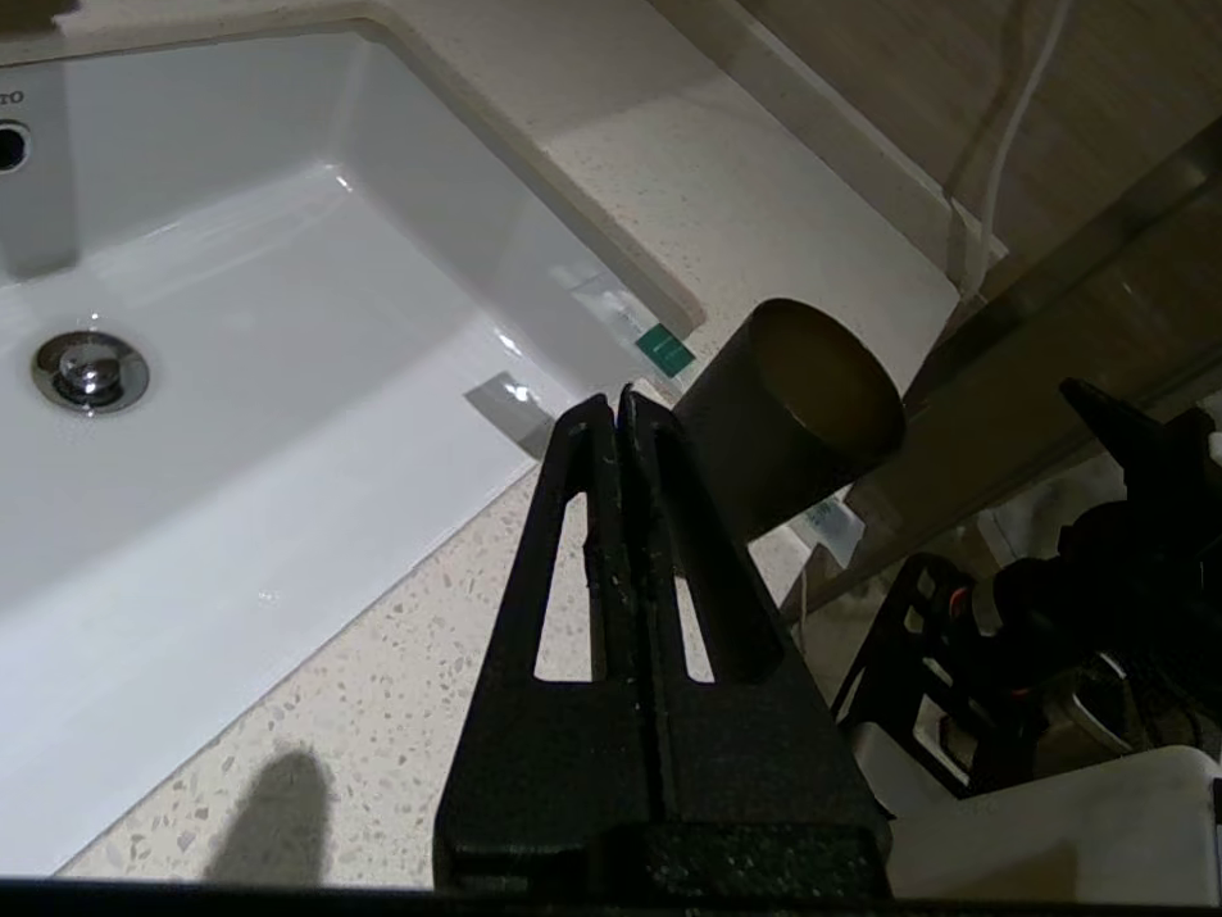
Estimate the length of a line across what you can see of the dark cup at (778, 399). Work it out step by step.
Actual size ~ 7.1 cm
Endpoints: (737, 330), (833, 491)
Apparent size = sqrt((833 - 737)**2 + (491 - 330)**2) = 187 px
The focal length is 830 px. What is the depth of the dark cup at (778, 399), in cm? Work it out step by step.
Distance = focal length * actual size / apparent size = 830 * 7.1 / 187 = 31.5 cm
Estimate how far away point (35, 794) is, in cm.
34.4
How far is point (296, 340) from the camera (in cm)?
54.2
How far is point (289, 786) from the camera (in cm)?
25.6
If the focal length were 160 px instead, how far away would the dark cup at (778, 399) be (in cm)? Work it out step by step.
Distance = focal length * actual size / apparent size = 160 * 7.1 / 187 = 6.1 cm
